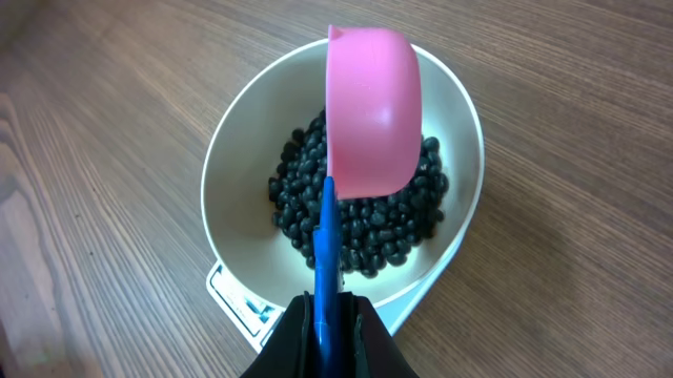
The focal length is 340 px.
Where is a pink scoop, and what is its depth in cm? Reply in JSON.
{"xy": [372, 62], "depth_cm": 12.8}
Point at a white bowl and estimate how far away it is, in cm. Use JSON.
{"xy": [279, 101], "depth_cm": 24.6}
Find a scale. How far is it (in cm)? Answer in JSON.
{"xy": [253, 315], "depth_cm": 27.4}
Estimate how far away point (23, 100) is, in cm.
55.3
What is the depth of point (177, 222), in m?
0.355
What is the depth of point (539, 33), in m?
0.274
